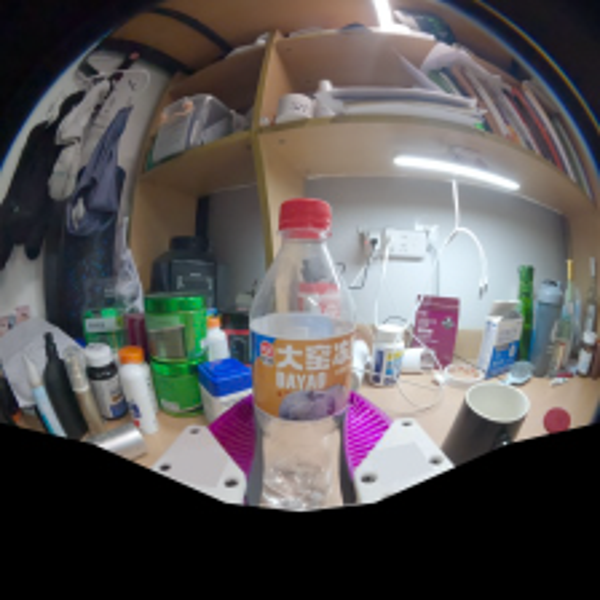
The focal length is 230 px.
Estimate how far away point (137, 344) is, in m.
0.303
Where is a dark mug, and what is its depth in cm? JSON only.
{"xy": [472, 435], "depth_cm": 14.1}
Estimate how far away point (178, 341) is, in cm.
27.5
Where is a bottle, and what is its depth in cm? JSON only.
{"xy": [301, 344], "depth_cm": 8.9}
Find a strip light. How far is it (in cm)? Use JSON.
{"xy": [403, 162], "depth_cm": 34.5}
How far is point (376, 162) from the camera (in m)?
0.439
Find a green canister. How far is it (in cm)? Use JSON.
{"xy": [175, 322], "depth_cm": 26.9}
